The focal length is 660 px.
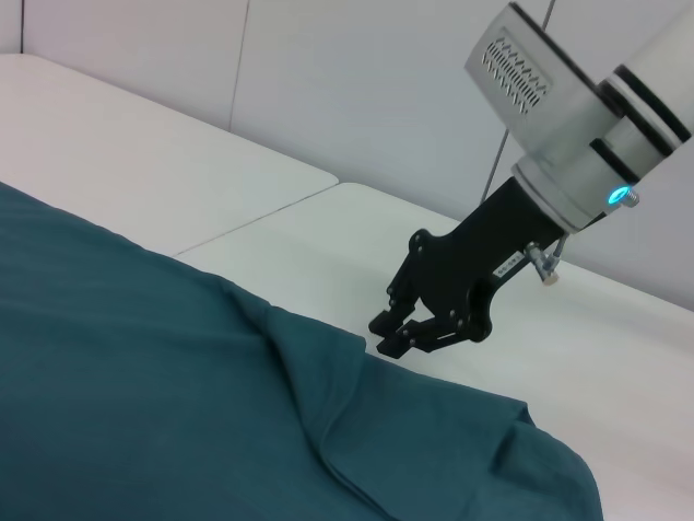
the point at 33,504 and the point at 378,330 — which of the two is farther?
the point at 378,330

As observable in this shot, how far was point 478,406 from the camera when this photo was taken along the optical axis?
477mm

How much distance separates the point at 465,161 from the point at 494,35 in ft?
1.451

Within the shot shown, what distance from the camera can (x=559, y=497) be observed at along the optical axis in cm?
41.3

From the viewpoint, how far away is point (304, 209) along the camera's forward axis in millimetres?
756

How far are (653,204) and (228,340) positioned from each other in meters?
0.526

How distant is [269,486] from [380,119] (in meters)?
0.583

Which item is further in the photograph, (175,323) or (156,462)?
(175,323)

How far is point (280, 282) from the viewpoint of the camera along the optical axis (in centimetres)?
58.5

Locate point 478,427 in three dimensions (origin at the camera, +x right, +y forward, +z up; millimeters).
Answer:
(89, 457, -114)

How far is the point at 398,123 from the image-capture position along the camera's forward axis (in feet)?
2.789

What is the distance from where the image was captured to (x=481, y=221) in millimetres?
420

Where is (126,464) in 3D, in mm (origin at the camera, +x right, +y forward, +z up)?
(-118, 358, -109)

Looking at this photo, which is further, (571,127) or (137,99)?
(137,99)

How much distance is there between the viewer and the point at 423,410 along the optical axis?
1.507ft

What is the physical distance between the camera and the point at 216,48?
922 mm

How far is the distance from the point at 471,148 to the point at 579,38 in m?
0.168

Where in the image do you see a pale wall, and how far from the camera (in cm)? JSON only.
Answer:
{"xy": [357, 87], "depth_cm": 85.6}
